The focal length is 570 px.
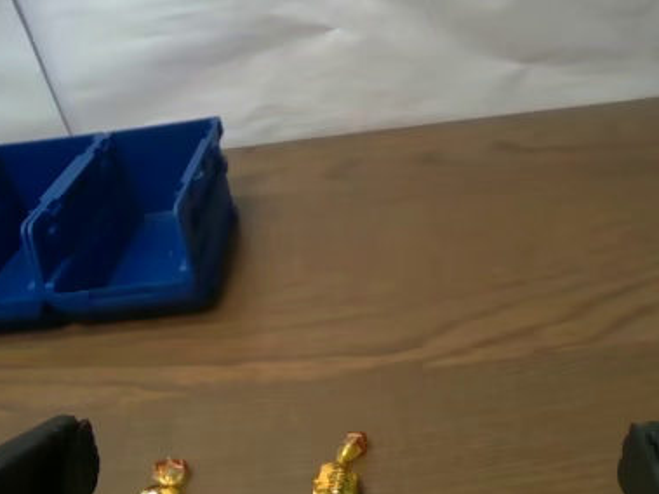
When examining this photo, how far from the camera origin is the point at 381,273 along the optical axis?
1.311 feet

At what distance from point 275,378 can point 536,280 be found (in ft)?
0.589

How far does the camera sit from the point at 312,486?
271 mm

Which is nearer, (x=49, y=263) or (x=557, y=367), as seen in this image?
(x=557, y=367)

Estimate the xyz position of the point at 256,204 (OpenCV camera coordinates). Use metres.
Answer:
(-0.063, -0.038, 0.509)

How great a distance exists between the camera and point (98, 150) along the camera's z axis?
1.462 ft

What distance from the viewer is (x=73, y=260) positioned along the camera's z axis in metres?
0.391

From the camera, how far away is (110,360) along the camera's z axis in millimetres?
365

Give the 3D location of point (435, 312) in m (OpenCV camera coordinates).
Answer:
(0.068, 0.041, 0.359)

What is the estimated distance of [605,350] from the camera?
31.2 centimetres

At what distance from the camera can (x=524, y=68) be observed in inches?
21.50

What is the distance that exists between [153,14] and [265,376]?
36.7 centimetres

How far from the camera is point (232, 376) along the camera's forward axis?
339 mm

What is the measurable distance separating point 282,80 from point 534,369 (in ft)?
1.235

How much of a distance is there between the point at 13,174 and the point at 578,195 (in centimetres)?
47.1

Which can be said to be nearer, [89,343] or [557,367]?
[557,367]

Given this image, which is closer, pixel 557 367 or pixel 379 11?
pixel 557 367
